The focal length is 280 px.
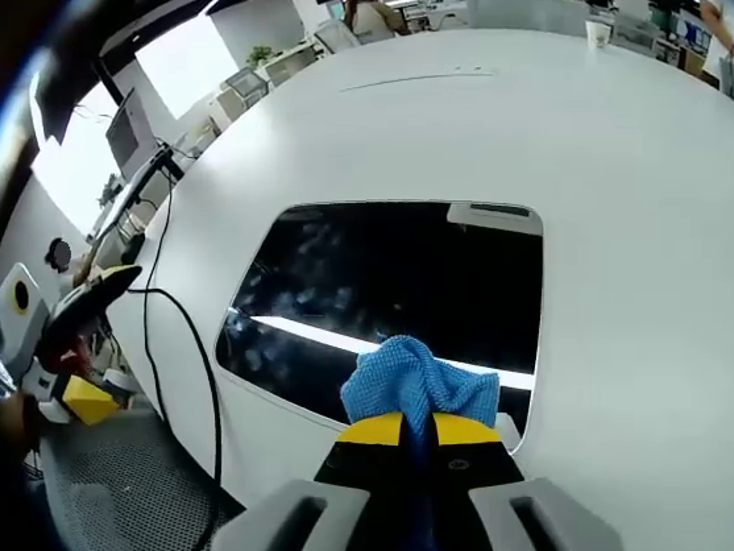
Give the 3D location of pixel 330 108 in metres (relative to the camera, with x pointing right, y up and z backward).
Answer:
(-0.073, 0.289, -0.417)

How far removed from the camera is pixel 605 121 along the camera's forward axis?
193 millimetres

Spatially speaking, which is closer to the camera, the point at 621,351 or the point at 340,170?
the point at 621,351

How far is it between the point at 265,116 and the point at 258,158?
283 mm

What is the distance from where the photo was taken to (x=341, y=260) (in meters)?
0.196

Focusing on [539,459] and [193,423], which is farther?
[193,423]

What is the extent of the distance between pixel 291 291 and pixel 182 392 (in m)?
0.152

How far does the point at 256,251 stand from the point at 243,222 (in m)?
0.070

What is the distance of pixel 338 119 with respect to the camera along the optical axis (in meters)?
0.370

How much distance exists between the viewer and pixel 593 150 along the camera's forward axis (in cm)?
17.6

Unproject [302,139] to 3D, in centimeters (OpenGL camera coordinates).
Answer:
(-10.1, 20.3, -37.1)

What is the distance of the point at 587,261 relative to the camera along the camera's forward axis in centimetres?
13.2

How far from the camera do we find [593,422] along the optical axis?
0.088m

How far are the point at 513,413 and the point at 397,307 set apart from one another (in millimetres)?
87

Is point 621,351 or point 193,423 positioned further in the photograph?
point 193,423

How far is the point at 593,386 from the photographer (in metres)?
0.097

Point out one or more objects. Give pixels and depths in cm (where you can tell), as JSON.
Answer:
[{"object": "blue cleaning cloth", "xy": [419, 382], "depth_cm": 10.7}, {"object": "dark rectangular mirror", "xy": [388, 293]}]

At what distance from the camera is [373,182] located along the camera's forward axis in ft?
0.789
